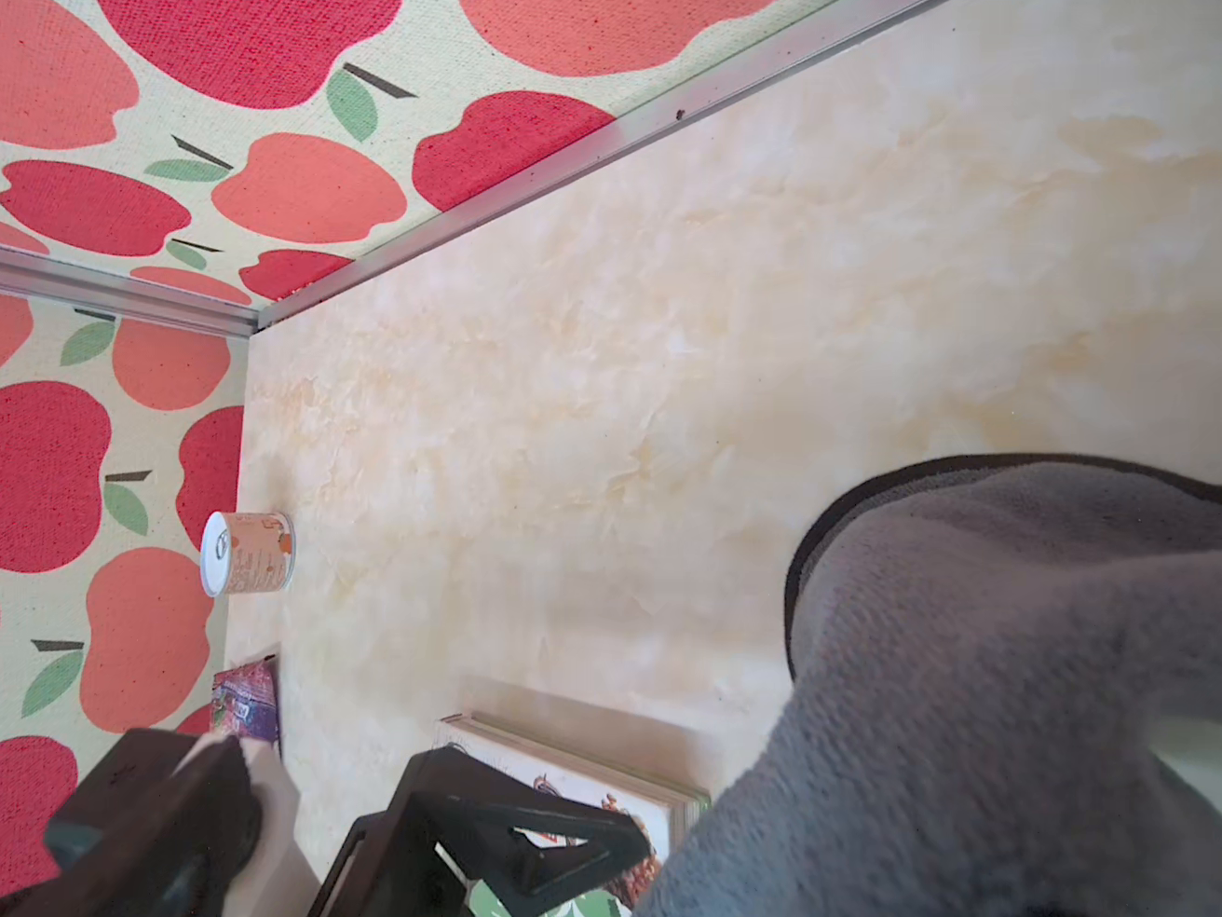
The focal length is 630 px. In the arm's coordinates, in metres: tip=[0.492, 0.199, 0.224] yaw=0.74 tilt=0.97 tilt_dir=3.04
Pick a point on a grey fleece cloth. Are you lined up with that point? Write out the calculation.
Grey fleece cloth: at (903, 811)
Going straight down, the gripper lands at: (913, 659)
Error right in the image ~ 0.044 m
Error up in the image ~ 0.003 m
Image right, in the arm's axes = (cos(yaw), sin(yaw)) = (cos(0.74), sin(0.74)) = (0.738, 0.674)
Image up, in the arm's axes = (-sin(yaw), cos(yaw)) = (-0.674, 0.738)
Move = error right * image right + error up * image up = 0.044 * (0.738, 0.674) + 0.003 * (-0.674, 0.738) = (0.030, 0.032) m
New position = tip + move = (0.492, 0.199) + (0.030, 0.032) = (0.522, 0.231) m
Distance to move = sqrt(0.030**2 + 0.032**2) = 0.044 m
Lined up (within 0.02 m)? 0.044 >= 0.02, so no
